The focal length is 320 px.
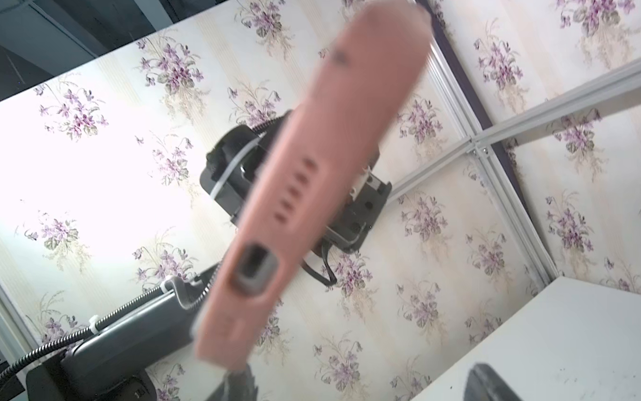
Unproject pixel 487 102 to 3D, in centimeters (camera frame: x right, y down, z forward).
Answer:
(42.6, -23.1, 76.0)

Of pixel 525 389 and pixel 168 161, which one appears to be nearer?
pixel 525 389

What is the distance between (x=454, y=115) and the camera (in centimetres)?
78.2

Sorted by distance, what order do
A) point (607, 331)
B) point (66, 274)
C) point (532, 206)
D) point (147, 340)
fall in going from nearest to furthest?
point (147, 340), point (607, 331), point (66, 274), point (532, 206)

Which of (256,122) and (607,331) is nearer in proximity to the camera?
(607,331)

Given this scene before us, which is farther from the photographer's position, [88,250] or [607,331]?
[88,250]

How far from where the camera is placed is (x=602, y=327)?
0.529 metres

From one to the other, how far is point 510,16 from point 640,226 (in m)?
0.450

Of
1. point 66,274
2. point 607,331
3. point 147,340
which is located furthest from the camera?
point 66,274

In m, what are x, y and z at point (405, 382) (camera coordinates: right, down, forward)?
(0.206, 0.407, 0.747)

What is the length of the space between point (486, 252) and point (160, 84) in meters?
0.853

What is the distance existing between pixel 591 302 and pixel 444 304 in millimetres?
304

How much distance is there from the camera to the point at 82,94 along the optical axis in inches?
28.27

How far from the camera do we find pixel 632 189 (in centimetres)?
51.2

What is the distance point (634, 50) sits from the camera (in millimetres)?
429

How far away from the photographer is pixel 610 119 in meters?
0.503

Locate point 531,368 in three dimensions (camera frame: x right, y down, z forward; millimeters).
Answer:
(394, 294, 554)

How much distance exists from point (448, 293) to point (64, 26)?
3.200 metres

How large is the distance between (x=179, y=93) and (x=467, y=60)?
2.246 ft

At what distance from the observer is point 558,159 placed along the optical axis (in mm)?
640

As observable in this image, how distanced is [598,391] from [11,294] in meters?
1.044

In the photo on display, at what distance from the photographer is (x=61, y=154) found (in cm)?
71.1

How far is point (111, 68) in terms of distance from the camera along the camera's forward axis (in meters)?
0.725
